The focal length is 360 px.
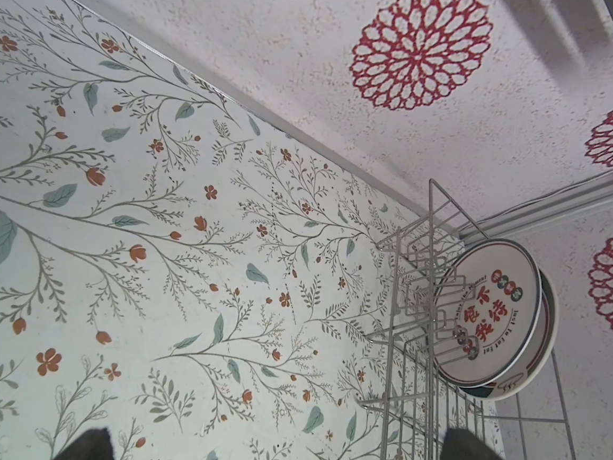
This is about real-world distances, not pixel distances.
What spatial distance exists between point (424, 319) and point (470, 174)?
279mm

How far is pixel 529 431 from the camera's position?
67.8 cm

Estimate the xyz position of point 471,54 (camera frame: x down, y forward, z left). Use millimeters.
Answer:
(-211, 488, -210)

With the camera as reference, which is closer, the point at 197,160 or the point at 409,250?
the point at 197,160

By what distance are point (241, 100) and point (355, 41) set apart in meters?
0.161

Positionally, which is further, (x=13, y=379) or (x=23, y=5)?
(x=23, y=5)

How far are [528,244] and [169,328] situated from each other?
0.754m

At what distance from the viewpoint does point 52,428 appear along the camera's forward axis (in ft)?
0.754

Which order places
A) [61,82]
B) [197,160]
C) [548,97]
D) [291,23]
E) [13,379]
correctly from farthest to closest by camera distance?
[548,97] → [291,23] → [197,160] → [61,82] → [13,379]

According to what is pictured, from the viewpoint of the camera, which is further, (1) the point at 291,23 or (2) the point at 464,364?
(2) the point at 464,364

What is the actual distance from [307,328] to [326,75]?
12.73 inches

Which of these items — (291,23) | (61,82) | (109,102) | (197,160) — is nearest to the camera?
(61,82)

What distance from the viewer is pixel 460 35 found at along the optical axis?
18.40 inches

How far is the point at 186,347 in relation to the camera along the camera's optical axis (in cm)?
31.4

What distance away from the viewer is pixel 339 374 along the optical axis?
43.0cm

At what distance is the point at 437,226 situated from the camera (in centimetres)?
74.5

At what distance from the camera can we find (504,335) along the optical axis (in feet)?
1.533

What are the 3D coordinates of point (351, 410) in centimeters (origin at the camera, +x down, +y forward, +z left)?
(20.3, 42.4, -5.2)

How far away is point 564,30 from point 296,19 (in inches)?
12.74

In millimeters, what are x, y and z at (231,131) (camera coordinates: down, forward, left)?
(-115, 444, 97)

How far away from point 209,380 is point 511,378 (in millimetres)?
384

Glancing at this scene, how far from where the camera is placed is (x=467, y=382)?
1.561 feet

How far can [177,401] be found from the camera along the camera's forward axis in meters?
0.292
